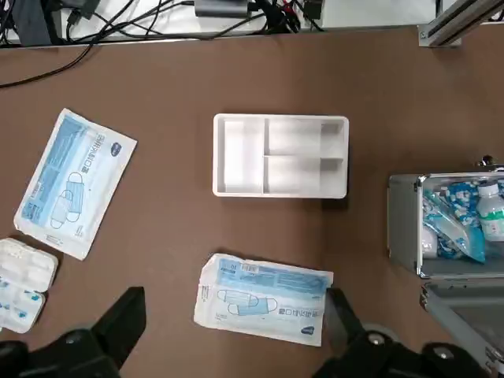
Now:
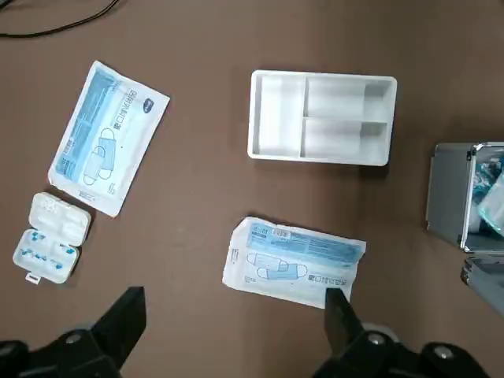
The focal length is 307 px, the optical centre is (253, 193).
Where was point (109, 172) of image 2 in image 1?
[76, 215]
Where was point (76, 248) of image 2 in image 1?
[42, 294]
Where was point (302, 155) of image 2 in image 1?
[265, 191]
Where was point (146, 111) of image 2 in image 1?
[113, 154]
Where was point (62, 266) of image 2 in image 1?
[26, 314]
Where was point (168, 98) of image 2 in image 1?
[135, 142]
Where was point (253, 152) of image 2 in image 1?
[219, 190]
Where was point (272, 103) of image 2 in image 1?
[235, 143]
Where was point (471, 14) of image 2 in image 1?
[408, 61]
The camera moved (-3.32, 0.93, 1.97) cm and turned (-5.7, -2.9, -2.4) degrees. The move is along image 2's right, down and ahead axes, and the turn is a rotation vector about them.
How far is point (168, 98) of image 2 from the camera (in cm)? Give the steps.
Match in image 1: (135, 142)
Lens distortion: small
Corrected for the turn = (135, 142) rotated by (5.7, 2.9, 2.4) degrees = (153, 107)
Disparity in x = 153 − 168 = -15 px
Pixels from centre = 153 − 253 = -100 px
Depth = (focal length × move right − pixels from centre × move ahead) / disparity = (307 × (-3.32) − (-100) × 1.97) / (-15) = (-1019.24 − (-197)) / (-15) = -822.24 / (-15) = 54.8 cm
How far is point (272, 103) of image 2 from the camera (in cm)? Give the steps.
Match in image 1: (235, 143)
Lens distortion: small
Corrected for the turn = (235, 143) rotated by (5.7, 2.9, 2.4) degrees = (253, 111)
Disparity in x = 253 − 272 = -19 px
Pixels from centre = 253 − 253 = 0 px
Depth = (focal length × move right − pixels from centre × move ahead) / disparity = (307 × (-3.32) − 0 × 1.97) / (-19) = (-1019.24 − 0) / (-19) = -1019.24 / (-19) = 53.6 cm
